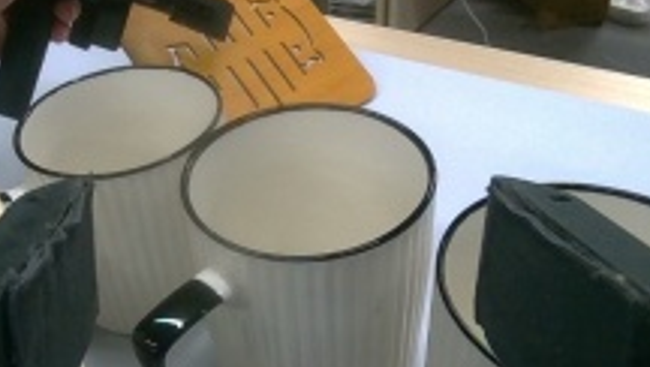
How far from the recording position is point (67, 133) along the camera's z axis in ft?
0.927

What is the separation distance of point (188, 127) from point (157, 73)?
0.094 ft

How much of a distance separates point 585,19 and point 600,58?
207 millimetres

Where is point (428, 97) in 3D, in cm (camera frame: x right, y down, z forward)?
(6.7, -5.7, 45.1)

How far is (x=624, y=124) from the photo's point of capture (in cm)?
42.1

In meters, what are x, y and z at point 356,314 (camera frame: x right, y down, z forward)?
(0.009, 0.041, 0.210)

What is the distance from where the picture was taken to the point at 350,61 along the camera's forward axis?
0.433m

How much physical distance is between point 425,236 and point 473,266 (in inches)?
0.76

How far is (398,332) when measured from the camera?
231mm

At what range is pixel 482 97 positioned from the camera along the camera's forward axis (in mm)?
449

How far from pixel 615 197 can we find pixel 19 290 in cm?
19.3

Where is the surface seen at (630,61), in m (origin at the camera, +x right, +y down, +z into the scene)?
(0.799, -0.325, 1.869)

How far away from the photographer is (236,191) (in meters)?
0.258

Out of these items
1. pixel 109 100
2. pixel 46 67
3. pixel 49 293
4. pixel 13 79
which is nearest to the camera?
pixel 49 293

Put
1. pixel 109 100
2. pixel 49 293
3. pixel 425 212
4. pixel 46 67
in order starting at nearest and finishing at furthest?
pixel 49 293, pixel 425 212, pixel 109 100, pixel 46 67

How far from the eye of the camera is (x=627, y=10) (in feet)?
6.695

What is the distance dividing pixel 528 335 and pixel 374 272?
0.114 meters

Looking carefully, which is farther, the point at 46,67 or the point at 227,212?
the point at 46,67

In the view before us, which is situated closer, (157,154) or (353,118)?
(353,118)

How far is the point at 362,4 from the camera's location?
6.754 ft

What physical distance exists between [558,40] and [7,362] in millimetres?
2076

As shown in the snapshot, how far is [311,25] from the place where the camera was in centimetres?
42.6

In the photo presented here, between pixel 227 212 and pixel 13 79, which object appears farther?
pixel 13 79
